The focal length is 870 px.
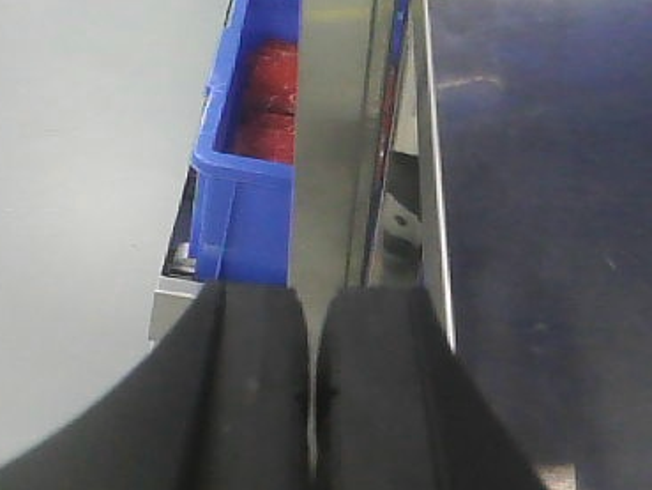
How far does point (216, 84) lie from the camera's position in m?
0.902

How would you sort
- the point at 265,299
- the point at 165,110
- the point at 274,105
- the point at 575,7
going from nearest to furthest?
the point at 265,299 < the point at 575,7 < the point at 274,105 < the point at 165,110

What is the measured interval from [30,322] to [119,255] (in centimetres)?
20.5

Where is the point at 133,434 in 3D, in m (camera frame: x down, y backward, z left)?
(0.017, -0.081, 0.017)

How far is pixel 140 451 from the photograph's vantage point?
7.8 centimetres

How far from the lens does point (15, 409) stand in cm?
126.9

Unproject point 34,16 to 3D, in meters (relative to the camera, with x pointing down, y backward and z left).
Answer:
(-0.506, -1.895, 0.650)

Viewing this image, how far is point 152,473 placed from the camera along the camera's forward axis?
75 millimetres

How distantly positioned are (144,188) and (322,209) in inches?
41.16

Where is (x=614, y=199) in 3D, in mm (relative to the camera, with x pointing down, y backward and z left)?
(-17, -322, -104)

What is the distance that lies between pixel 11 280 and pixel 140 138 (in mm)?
431

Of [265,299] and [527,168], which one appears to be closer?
[265,299]

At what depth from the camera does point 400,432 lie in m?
0.087

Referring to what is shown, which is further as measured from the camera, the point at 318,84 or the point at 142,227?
the point at 142,227

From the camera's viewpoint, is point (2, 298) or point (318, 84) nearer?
point (318, 84)

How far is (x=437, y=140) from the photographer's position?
0.338 m

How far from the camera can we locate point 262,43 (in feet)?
3.623

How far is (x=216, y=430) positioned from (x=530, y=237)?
9.06 inches

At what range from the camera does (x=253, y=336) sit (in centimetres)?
10.3

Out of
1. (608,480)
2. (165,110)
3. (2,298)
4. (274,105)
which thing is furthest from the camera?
(165,110)

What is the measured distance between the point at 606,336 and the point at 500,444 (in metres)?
0.200

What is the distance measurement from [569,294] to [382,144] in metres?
0.351

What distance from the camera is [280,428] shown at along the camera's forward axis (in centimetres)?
9.0
